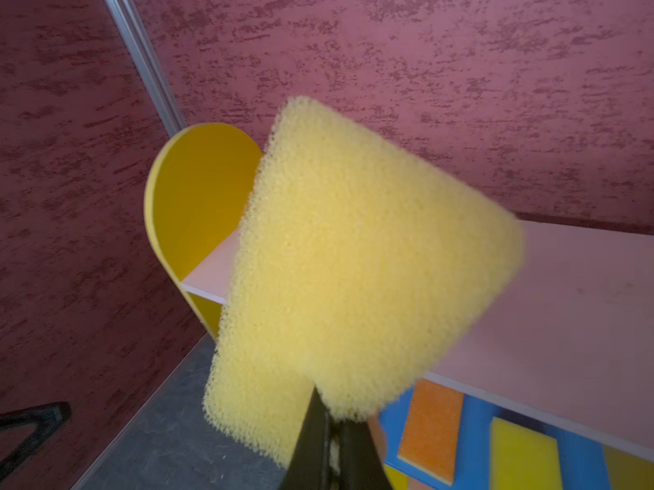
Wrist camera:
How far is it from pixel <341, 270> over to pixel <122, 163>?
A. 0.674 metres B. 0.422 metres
A
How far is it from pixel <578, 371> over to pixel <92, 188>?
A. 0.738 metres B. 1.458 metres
A
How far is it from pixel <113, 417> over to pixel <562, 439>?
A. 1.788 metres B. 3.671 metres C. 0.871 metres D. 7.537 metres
C
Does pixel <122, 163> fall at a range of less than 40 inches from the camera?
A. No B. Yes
B
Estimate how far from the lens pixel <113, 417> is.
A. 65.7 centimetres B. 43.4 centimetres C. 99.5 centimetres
A
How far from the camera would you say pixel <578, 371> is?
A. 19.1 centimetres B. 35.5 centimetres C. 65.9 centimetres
A
